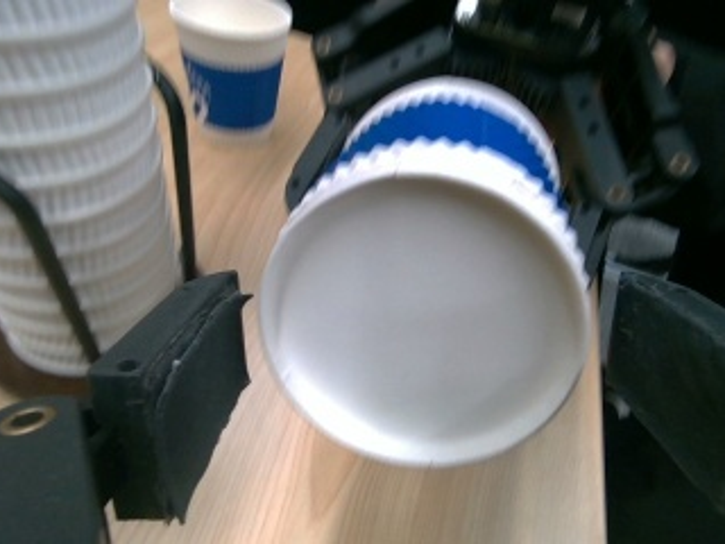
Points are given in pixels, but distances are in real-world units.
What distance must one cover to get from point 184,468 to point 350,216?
5.1 centimetres

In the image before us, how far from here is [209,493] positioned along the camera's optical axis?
0.210 metres

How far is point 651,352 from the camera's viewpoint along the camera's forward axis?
82 mm

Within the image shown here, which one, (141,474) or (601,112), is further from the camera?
(601,112)

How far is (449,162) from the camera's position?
3.52 inches

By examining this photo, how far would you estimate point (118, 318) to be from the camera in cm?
20.8

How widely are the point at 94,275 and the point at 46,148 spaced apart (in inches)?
2.17

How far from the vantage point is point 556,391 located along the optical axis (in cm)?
9.9

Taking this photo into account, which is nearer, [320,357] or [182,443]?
[182,443]

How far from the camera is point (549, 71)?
16.1cm

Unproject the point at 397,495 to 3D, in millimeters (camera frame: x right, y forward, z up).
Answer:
(16, 221, -101)

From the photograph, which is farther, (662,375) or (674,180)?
(674,180)

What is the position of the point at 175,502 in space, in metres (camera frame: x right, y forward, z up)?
(-0.027, 0.071, -0.033)

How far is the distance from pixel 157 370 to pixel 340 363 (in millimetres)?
46

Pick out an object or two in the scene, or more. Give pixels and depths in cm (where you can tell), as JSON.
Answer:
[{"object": "black wire holder", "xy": [30, 227]}, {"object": "paper cup", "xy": [427, 318], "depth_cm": 10.0}, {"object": "wood table", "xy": [268, 474], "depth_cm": 21.9}]

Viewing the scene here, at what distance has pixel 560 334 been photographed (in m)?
0.096

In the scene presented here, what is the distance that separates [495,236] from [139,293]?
16.8cm

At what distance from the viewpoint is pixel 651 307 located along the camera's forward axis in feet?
0.266
